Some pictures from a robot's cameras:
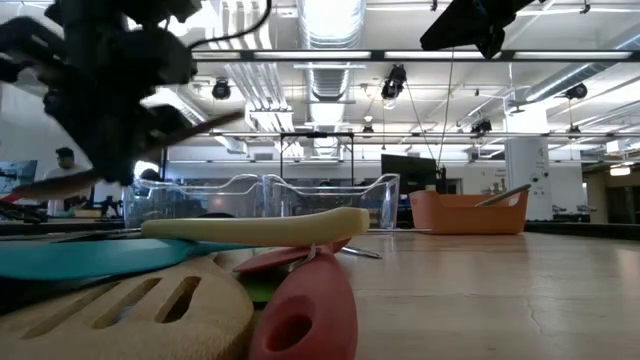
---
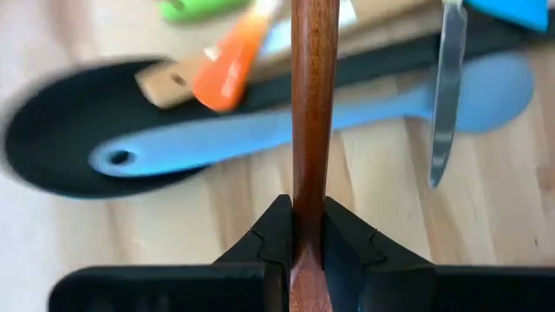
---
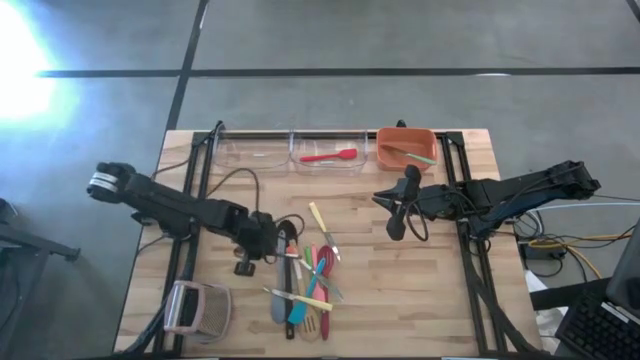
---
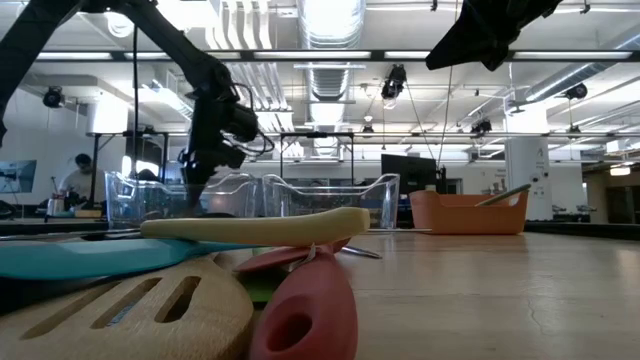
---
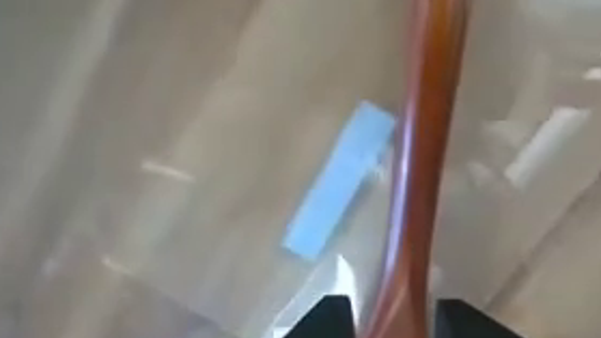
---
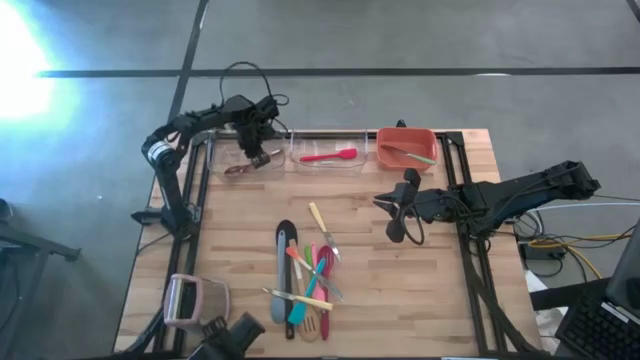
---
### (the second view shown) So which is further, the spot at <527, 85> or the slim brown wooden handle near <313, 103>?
The spot at <527, 85>.

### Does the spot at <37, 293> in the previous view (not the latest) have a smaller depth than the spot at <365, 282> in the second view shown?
Nope.

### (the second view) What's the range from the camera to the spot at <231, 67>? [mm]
Approx. 155 millimetres.

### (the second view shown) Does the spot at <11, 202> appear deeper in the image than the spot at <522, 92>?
Nope.

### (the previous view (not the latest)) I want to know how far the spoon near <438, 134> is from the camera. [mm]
Approx. 166 millimetres.

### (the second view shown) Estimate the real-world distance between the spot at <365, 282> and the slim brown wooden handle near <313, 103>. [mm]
Approx. 48 millimetres.

